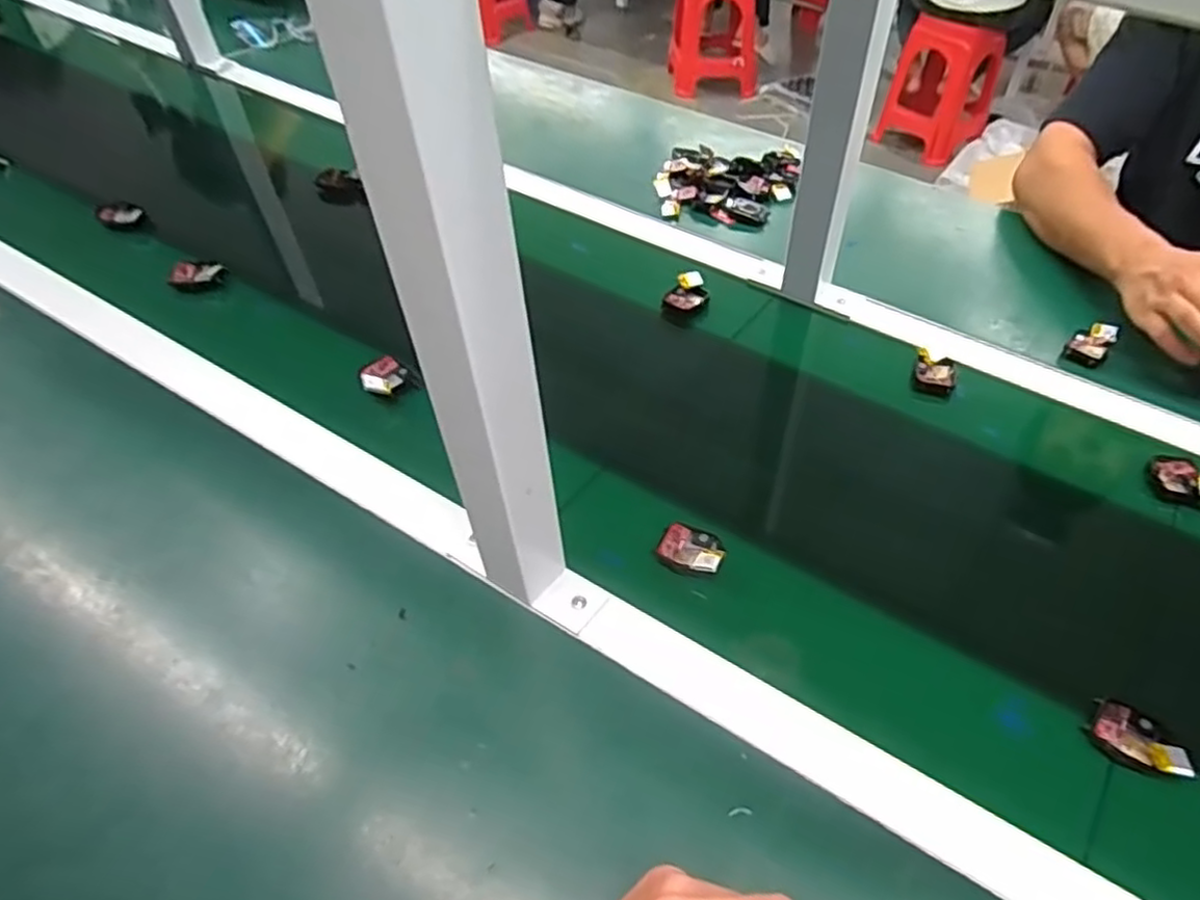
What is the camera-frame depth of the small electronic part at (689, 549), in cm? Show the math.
Edge pixels: (659, 540), (722, 562)
Real size across the line of sight ≈ 4.9 cm
Apparent size = √((722 - 659)² + (562 - 540)²) = 67 px
Focal length ≈ 700 px
Depth = focal length × real size / apparent size = 700 × 4.9 / 67 = 51.2 cm
